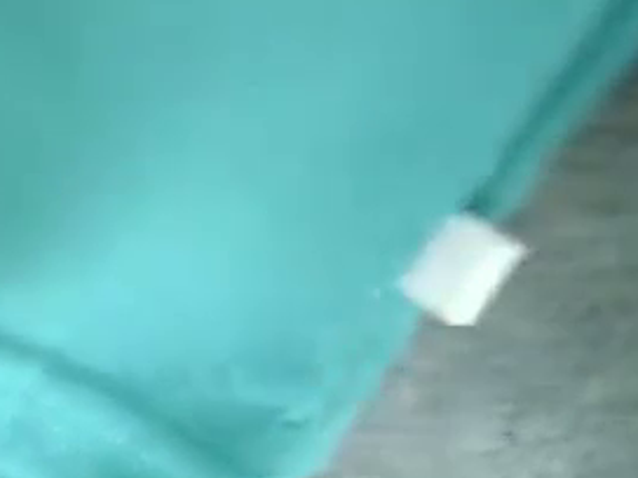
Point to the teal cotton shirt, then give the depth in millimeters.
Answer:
(26, 104), 148 millimeters

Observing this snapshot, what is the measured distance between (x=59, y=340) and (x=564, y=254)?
79 mm

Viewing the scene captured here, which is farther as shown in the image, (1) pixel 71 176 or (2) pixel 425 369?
(2) pixel 425 369

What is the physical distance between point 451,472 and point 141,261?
65 mm

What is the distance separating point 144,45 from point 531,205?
6.3 centimetres

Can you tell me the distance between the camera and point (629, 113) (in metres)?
0.17

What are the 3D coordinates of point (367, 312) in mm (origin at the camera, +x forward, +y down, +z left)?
(171, 12, -8)

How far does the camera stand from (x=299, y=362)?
0.562 feet

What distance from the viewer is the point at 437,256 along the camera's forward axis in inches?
6.68

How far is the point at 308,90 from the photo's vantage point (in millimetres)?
155

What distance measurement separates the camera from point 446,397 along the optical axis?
17.6 cm

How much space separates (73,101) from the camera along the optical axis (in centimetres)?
15.0

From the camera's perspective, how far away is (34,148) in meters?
0.15

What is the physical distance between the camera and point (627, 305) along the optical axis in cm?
17.5

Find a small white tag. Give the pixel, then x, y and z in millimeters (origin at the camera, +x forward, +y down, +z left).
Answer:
(465, 263), at (170, 4, -23)

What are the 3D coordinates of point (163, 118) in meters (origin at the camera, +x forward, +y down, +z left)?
(0.153, -0.017, 0.022)

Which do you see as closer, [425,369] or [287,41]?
[287,41]

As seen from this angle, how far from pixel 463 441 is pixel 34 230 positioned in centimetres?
7.9
